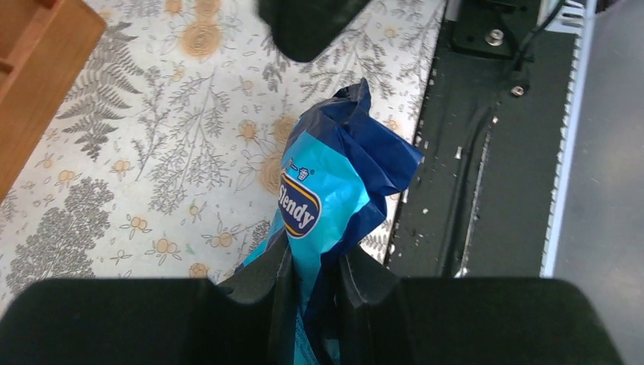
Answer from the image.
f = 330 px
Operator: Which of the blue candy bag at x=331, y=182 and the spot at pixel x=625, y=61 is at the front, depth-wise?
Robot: The blue candy bag at x=331, y=182
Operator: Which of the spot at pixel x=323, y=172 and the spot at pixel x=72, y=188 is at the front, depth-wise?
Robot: The spot at pixel x=323, y=172
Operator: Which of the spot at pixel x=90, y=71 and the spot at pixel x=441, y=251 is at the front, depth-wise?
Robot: The spot at pixel x=441, y=251
